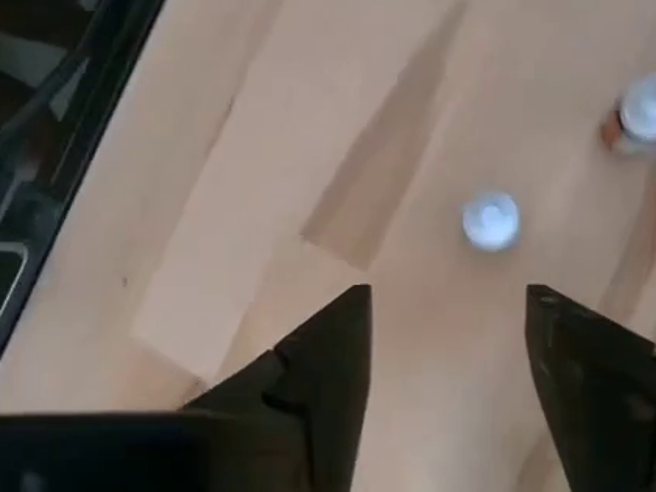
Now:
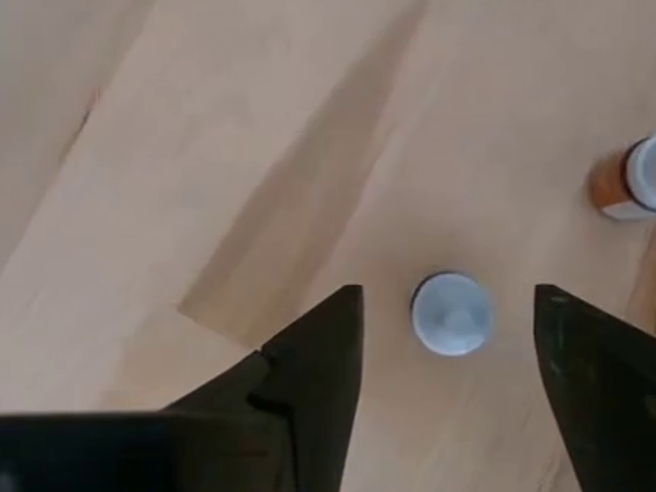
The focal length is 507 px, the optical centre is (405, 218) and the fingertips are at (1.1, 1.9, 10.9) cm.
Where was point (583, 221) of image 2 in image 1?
[598, 157]
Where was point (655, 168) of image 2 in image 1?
[636, 110]
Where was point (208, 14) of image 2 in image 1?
[310, 23]
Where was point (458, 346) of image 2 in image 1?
[499, 243]
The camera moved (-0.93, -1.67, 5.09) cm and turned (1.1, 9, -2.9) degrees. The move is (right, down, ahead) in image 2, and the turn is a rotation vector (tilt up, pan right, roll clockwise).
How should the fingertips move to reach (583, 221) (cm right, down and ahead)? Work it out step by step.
Match in image 1: (598, 157)
Lens distortion: small
With the camera's turn undone = (598, 157) rotated by (-1.1, -9, 2.9) degrees = (513, 177)
Disparity in x = 513 - 583 = -70 px
Pixels from centre = 513 - 405 = 108 px
Depth = (focal length * move right - pixels from centre * move ahead) / disparity = (507 * (-0.93) - 108 * 5.09) / (-70) = (-471.51 - 549.72) / (-70) = -1021.23 / (-70) = 14.6 cm
Right of the camera = (x - centre x) * depth / focal length = (583 - 405) * 14.6 / 507 = 5.1 cm
Down from the camera = (y - centre y) * depth / focal length = (221 - 218) * 14.6 / 507 = 0.1 cm
From the fingertips = (right, down, depth) - fingertips = (5.1, 0.1, 14.6) - (1.1, 1.9, 10.9) = (4.0, -1.8, 3.7) cm
Between the fingers? no
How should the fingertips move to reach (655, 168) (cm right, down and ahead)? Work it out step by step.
Match in image 1: (636, 110)
Lens distortion: small
With the camera's turn undone = (636, 110) rotated by (-1.1, -9, 2.9) degrees = (549, 135)
Disparity in x = 549 - 655 = -106 px
Pixels from centre = 549 - 405 = 144 px
Depth = (focal length * move right - pixels from centre * move ahead) / disparity = (507 * (-0.93) - 144 * 5.09) / (-106) = (-471.51 - 732.96) / (-106) = -1204.47 / (-106) = 11.4 cm
Right of the camera = (x - centre x) * depth / focal length = (655 - 405) * 11.4 / 507 = 5.6 cm
Down from the camera = (y - centre y) * depth / focal length = (168 - 218) * 11.4 / 507 = -1.1 cm
From the fingertips = (right, down, depth) - fingertips = (5.6, -1.1, 11.4) - (1.1, 1.9, 10.9) = (4.5, -3.0, 0.5) cm
Between the fingers? no
